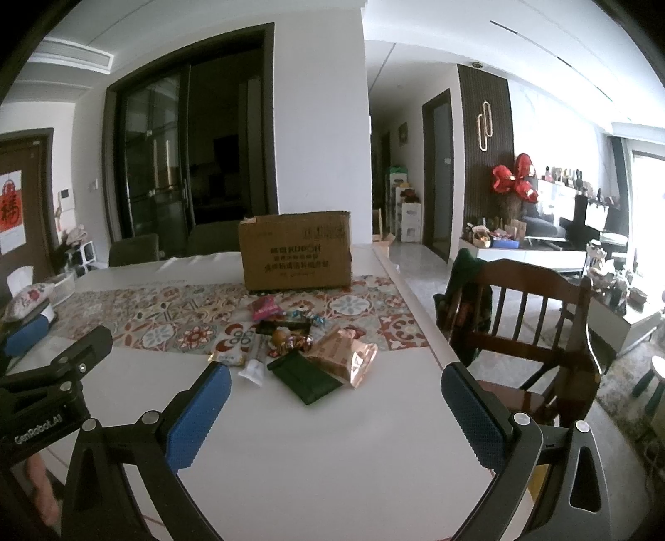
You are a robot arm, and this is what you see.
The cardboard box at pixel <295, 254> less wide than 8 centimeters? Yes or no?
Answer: no
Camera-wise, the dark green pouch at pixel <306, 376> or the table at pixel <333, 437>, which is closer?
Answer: table
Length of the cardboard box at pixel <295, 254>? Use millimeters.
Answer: 228
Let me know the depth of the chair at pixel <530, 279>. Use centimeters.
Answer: 45.5
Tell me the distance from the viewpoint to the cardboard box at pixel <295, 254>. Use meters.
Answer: 0.510
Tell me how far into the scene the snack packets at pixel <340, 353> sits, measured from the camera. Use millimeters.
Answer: 306
